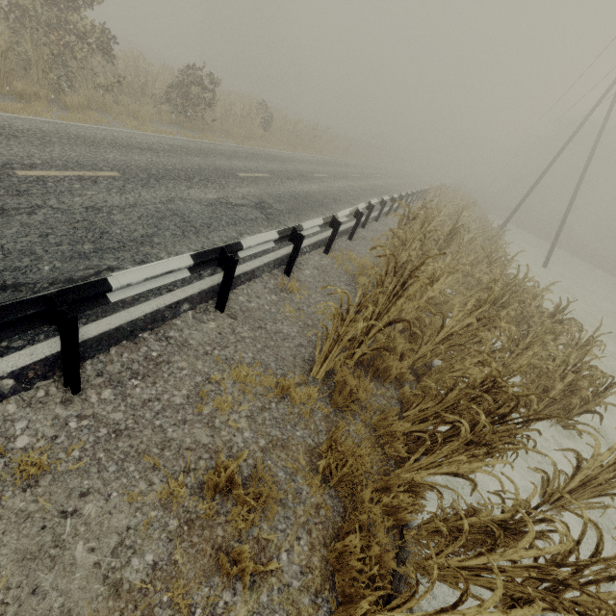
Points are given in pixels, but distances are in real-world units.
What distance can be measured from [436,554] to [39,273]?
513 cm

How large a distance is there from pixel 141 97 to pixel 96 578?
17566 mm

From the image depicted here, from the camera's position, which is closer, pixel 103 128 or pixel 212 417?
pixel 212 417

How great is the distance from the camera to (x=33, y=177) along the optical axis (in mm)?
5074

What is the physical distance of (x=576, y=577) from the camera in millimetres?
2488

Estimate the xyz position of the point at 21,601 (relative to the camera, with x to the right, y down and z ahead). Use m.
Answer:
(-1.66, 1.70, 1.79)

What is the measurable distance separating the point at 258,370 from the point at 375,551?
2144 mm

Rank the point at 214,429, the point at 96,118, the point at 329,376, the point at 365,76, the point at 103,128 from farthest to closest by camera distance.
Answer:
the point at 365,76 → the point at 96,118 → the point at 103,128 → the point at 329,376 → the point at 214,429

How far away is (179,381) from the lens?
333cm

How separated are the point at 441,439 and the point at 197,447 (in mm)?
2413

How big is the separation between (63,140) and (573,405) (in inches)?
453

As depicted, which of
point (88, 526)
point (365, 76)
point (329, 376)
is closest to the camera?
point (88, 526)

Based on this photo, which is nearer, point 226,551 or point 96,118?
point 226,551

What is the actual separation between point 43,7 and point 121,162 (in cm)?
754

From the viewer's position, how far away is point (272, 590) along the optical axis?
87.8 inches

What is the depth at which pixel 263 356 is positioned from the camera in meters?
4.10

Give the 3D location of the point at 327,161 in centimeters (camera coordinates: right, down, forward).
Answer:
(138, -1026, 2153)

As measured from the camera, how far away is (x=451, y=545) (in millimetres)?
2879

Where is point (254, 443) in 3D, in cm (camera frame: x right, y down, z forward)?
(-53, 135, 308)

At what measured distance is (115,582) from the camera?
1.98m

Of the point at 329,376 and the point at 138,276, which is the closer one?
the point at 138,276

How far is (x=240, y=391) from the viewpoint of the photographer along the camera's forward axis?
3.52m
